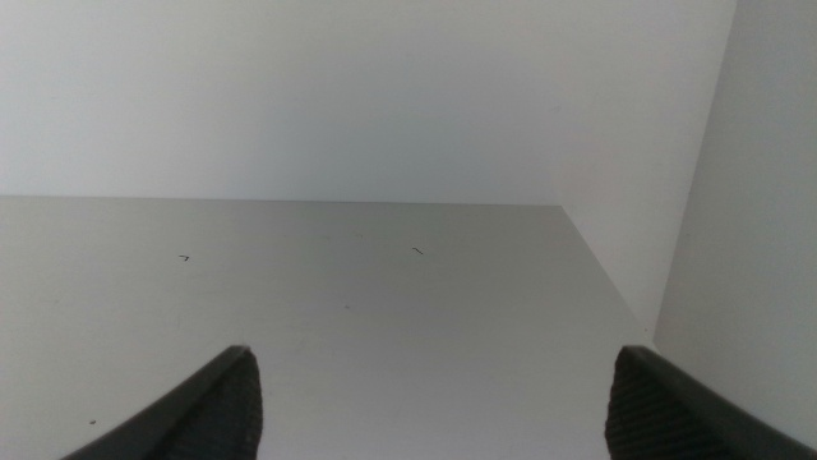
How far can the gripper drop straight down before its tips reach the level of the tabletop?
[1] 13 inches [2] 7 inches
2

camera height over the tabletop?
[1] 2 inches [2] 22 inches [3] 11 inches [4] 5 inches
3

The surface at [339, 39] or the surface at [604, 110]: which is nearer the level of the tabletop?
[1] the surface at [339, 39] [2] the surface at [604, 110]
2

